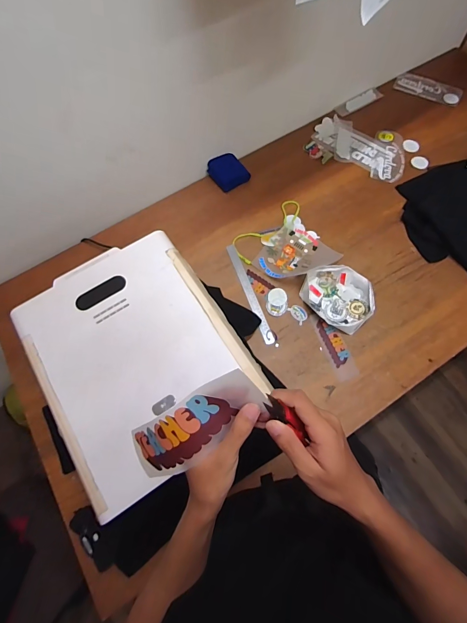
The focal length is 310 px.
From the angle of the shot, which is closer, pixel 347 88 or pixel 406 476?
pixel 347 88

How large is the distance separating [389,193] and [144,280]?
838 mm

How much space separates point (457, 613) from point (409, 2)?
1.60 m

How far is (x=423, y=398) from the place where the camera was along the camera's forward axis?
1.53 meters

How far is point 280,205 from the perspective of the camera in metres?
1.02

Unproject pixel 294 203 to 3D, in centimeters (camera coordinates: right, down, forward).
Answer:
(20.1, -35.3, 102.7)

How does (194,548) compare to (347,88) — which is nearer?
(194,548)

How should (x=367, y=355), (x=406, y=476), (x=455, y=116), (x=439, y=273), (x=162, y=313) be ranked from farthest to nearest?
(x=406, y=476) > (x=455, y=116) > (x=439, y=273) > (x=367, y=355) > (x=162, y=313)

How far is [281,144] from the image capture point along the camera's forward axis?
1140 mm

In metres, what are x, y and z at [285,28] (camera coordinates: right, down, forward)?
(0.151, -0.815, 0.908)

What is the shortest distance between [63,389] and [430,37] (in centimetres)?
172.0

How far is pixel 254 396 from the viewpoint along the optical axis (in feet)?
1.01

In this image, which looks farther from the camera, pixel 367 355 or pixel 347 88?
pixel 347 88

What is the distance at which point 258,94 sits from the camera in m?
1.01

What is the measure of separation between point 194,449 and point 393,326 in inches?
28.51

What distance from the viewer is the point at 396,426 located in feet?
4.97

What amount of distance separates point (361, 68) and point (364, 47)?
68mm

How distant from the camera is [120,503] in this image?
58.7cm

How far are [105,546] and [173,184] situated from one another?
1.01 m

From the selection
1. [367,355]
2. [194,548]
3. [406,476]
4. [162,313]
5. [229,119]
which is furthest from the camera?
[406,476]

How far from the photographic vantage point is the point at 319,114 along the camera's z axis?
1.18 meters

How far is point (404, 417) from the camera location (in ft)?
5.00

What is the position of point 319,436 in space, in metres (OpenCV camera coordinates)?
(0.082, 0.119, 0.301)
